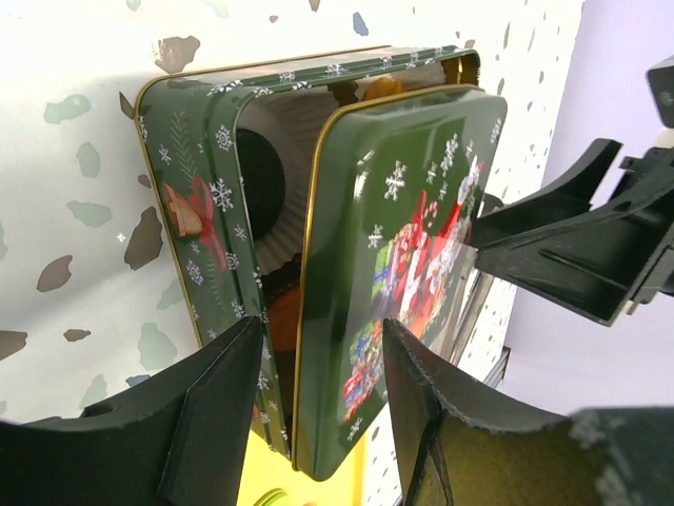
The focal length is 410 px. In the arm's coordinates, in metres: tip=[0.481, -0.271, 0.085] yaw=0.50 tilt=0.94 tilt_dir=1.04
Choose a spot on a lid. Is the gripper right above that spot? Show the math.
Lid: at (403, 160)
Spot straight below the gripper: (321, 324)
Error right in the image ≈ 0.033 m
Error up in the image ≈ 0.055 m
Image right, in the arm's axes = (cos(yaw), sin(yaw)) = (cos(0.50), sin(0.50)) = (0.878, 0.479)
Image up, in the arm's axes = (-sin(yaw), cos(yaw)) = (-0.479, 0.878)
Move = error right · image right + error up · image up = 0.033 · (0.878, 0.479) + 0.055 · (-0.479, 0.878) = (0.003, 0.064) m
New position = tip + move = (0.481, -0.271) + (0.003, 0.064) = (0.484, -0.207) m
Length of the move = √(0.003² + 0.064²) = 0.064 m
Lined up (within 0.02 m)? 0.064 ≥ 0.02, so no
